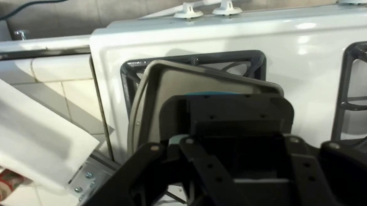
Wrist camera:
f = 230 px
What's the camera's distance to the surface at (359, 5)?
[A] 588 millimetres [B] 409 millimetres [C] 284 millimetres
B

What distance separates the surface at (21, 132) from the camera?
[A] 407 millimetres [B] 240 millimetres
A

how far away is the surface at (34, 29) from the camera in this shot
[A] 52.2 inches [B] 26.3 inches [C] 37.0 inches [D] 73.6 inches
A

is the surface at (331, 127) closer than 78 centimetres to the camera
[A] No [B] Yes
B

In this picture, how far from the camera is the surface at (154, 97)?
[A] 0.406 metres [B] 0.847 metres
A

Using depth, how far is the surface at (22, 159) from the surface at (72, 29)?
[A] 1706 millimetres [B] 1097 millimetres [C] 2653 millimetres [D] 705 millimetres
B

